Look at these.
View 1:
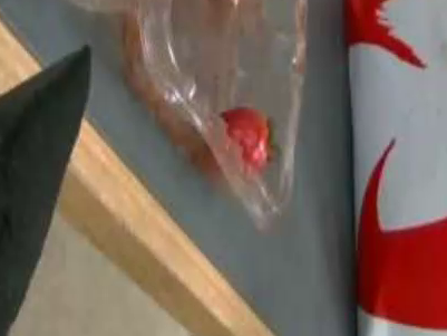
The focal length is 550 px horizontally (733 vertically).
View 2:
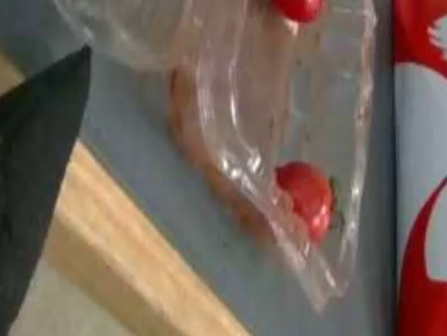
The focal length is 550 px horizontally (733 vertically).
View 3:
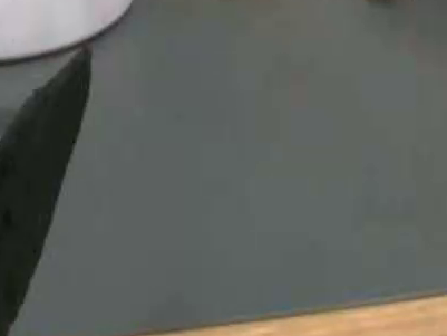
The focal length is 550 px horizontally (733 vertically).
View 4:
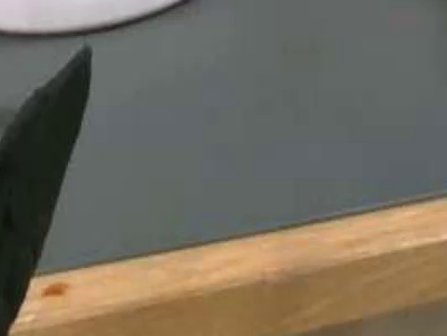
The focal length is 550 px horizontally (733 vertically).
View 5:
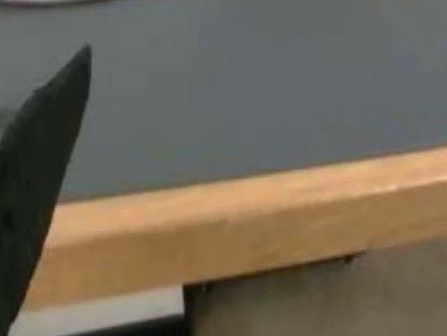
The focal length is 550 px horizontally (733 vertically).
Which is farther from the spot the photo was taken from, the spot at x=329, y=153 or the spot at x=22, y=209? The spot at x=329, y=153.
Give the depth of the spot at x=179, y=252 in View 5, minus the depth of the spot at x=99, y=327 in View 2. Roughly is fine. -947 millimeters.
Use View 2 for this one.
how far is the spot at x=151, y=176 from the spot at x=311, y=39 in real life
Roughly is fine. ~103 millimeters.
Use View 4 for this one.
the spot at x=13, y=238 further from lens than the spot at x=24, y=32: No.
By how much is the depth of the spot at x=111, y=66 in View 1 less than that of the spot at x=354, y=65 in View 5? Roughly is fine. 70 millimeters.
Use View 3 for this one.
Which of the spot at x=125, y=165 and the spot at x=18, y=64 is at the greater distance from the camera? The spot at x=18, y=64.
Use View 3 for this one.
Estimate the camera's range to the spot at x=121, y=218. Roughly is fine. ~234 millimeters.
